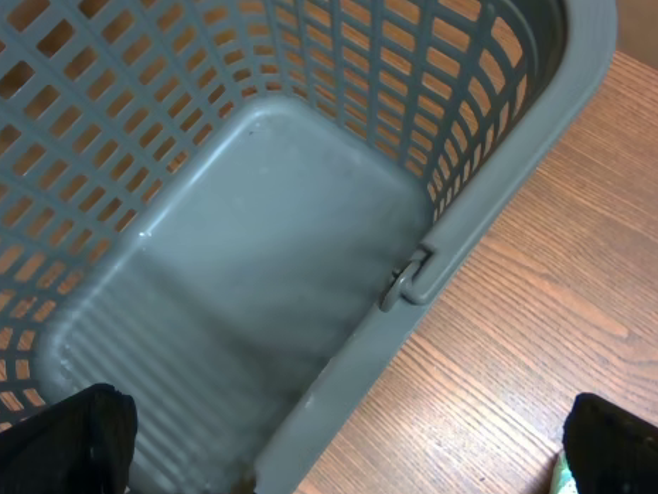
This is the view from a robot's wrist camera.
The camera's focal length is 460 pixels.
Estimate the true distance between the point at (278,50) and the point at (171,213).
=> From the point at (278,50) to the point at (171,213) it is 7.2 inches.
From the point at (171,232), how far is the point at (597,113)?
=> The 3D distance between the point at (171,232) and the point at (597,113) comes to 17.6 inches.
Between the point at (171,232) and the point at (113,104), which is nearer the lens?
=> Between the point at (113,104) and the point at (171,232), the one that comes first in depth is the point at (113,104).
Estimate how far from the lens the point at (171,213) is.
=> The z-distance from the camera to the point at (171,213) is 17.7 inches.
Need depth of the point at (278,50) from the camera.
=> The camera is separated from the point at (278,50) by 15.5 inches.
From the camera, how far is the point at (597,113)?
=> Seen from the camera, the point at (597,113) lies at a depth of 18.2 inches.
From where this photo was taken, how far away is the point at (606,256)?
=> In this image, the depth of the point at (606,256) is roughly 16.7 inches.
